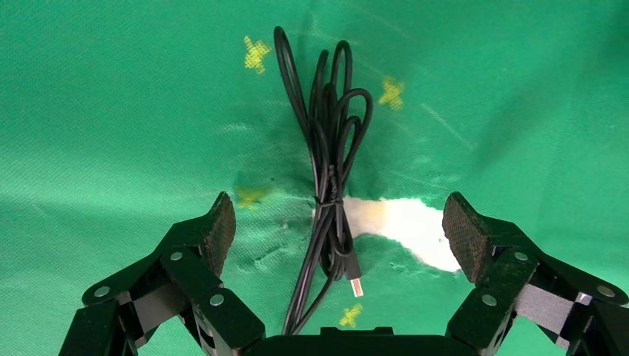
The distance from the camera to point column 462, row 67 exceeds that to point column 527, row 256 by 61 millimeters.
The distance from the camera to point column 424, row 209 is 172 millimeters.
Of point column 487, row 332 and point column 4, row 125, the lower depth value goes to point column 487, row 332.
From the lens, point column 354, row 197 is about 168 millimeters away.
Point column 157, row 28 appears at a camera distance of 143 millimeters.
